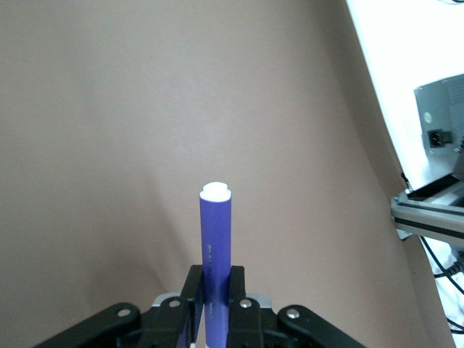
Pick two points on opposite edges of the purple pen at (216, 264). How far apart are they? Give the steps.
Physical size ≈ 1.4 cm
Endpoints: (203, 264), (230, 264)
Size in the image = 230 - 203 = 27 px
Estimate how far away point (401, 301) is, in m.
0.468
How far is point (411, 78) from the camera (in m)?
0.457
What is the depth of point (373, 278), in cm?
45.4
